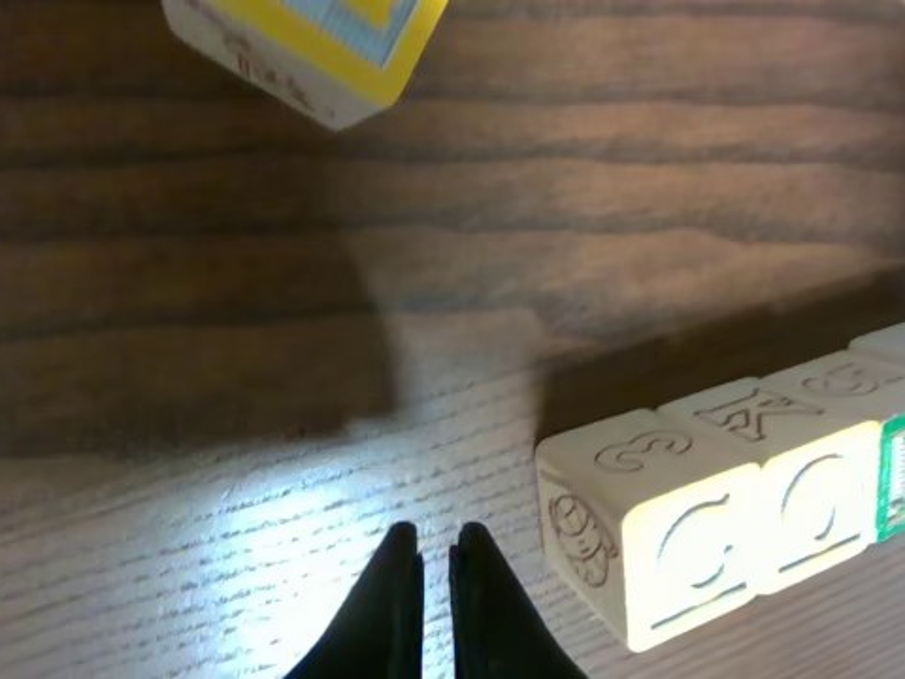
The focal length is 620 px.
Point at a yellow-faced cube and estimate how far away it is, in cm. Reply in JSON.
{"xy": [647, 496], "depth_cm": 10.2}
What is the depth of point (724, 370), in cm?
14.1
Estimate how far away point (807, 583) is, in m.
0.170
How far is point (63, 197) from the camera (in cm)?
8.9
